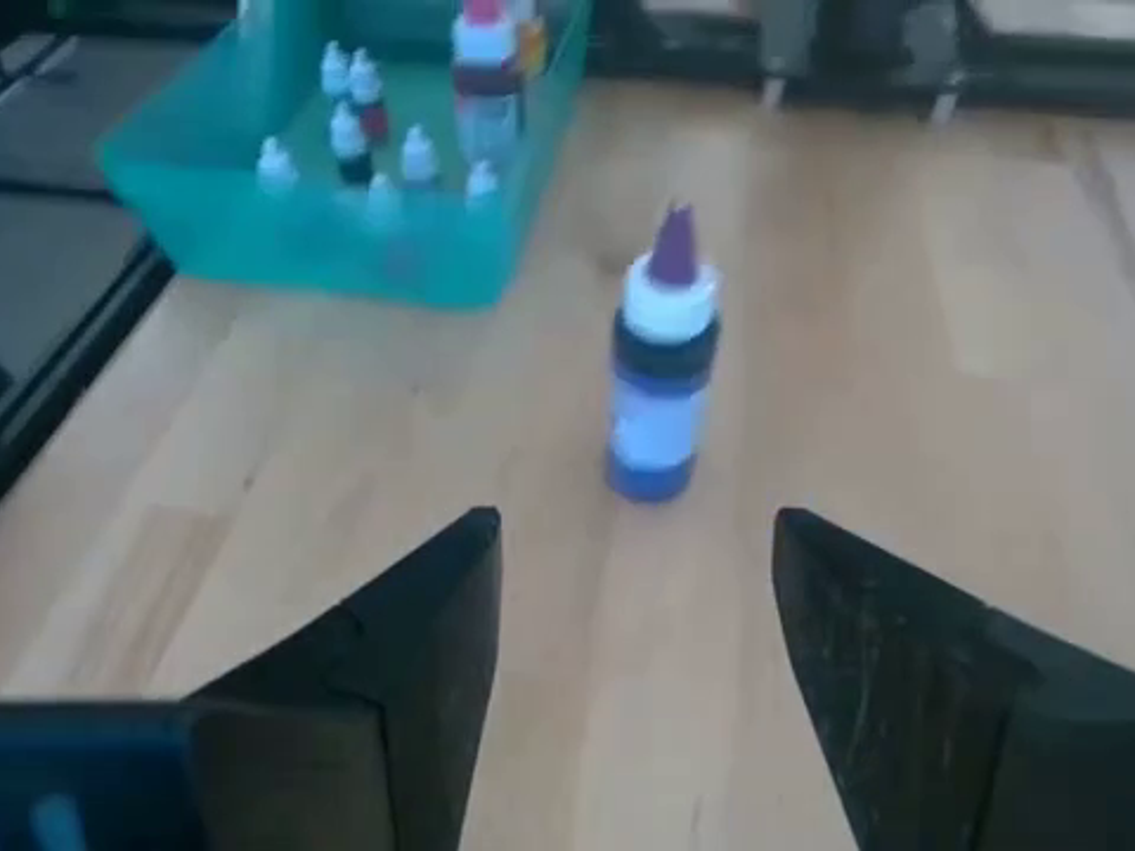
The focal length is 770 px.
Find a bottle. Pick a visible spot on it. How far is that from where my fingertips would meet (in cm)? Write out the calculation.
Where the fingertips would meet: pixel (647, 552), depth ≈ 10.9 cm
Bottle: pixel (667, 315), depth ≈ 23.6 cm
Ahead = object depth - fingertip depth = 23.6 - 10.9 = 12.7 cm
Right of the fingertips ≈ 1.9 cm
Down from the fingertips ≈ -5.1 cm
Straight-line distance = sqrt(ahead^2 + right^2 + down^2) = sqrt(12.7^2 + 1.9^2 + (-5.1)^2) = 13.8 cm
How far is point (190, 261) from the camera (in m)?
0.368
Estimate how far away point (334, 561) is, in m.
0.276
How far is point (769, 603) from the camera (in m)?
0.266
